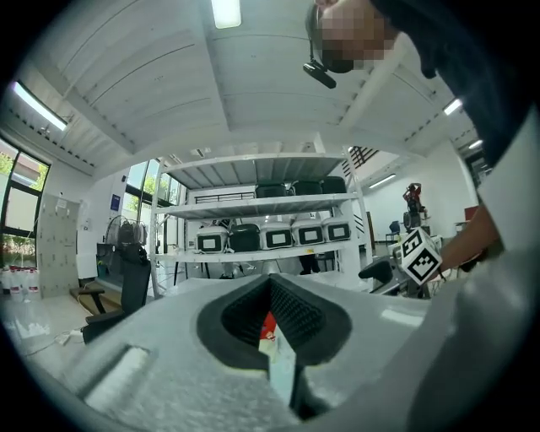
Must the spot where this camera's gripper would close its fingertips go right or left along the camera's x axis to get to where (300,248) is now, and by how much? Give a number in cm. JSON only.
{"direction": "right", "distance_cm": 24.8}

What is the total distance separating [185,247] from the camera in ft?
4.679

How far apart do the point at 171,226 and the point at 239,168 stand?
5644 millimetres

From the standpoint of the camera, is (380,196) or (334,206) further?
(380,196)

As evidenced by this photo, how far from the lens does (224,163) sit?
1063 mm

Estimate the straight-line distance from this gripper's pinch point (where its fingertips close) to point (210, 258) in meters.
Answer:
0.943

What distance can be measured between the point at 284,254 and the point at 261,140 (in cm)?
170.6

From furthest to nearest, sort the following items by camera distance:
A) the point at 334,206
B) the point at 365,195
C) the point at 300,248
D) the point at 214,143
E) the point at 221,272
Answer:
the point at 365,195, the point at 221,272, the point at 214,143, the point at 334,206, the point at 300,248

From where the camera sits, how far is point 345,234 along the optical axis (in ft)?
3.672

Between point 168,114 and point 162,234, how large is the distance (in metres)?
4.836

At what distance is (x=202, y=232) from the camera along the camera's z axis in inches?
42.25

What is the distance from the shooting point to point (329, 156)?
1.097 metres

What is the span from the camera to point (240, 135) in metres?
1.704

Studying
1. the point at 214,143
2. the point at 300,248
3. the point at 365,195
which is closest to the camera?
the point at 300,248

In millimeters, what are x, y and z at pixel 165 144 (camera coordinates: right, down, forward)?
(-1687, -1129, 1617)

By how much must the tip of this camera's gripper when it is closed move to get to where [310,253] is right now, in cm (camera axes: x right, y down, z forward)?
(31.6, 26.0, 81.0)

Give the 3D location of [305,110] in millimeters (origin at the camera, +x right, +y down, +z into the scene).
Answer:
(568, -1529, 1544)

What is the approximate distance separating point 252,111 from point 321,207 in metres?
1.626

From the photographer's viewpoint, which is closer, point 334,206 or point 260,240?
point 260,240

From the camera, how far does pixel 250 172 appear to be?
1.360 m

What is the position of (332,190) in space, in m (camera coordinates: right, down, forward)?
(0.635, -0.219, 1.148)

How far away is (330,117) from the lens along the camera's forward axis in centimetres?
166.4

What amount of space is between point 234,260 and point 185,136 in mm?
2037

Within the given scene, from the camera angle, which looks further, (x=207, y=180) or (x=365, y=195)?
(x=365, y=195)

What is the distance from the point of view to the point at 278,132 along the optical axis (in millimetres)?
1753

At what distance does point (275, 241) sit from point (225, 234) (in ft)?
1.477

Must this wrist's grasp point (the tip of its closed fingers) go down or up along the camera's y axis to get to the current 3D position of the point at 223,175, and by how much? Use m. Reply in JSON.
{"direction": "up", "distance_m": 0.473}
